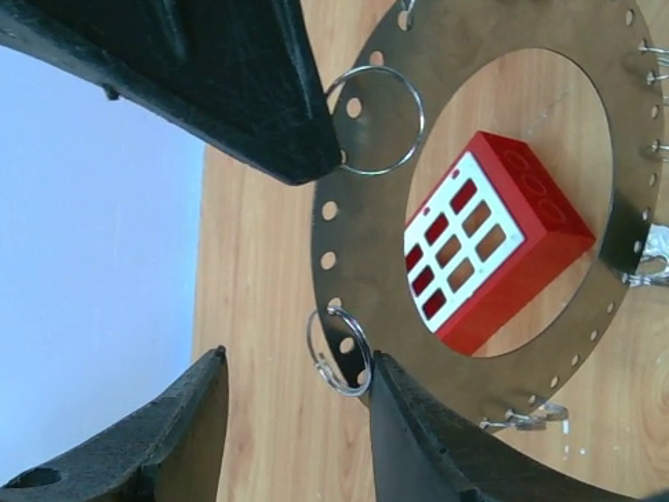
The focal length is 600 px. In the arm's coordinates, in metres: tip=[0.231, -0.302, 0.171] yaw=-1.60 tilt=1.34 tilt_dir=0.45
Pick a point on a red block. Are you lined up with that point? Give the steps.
Red block: at (498, 232)
Spot straight below the gripper: (523, 369)
Error right in the image ≈ -0.045 m
Error up in the image ≈ 0.059 m
Image right, in the arm's axes = (cos(yaw), sin(yaw)) = (cos(-1.60), sin(-1.60)) = (-0.029, -1.000)
Image up, in the arm's axes = (-sin(yaw), cos(yaw)) = (1.000, -0.029)
Move = error right · image right + error up · image up = -0.045 · (-0.029, -1.000) + 0.059 · (1.000, -0.029) = (0.060, 0.043) m
New position = tip + move = (0.231, -0.302) + (0.060, 0.043) = (0.291, -0.259) m
Length of the move = √(0.060² + 0.043²) = 0.074 m
Lined up (within 0.02 m)? 0.074 ≥ 0.02, so no
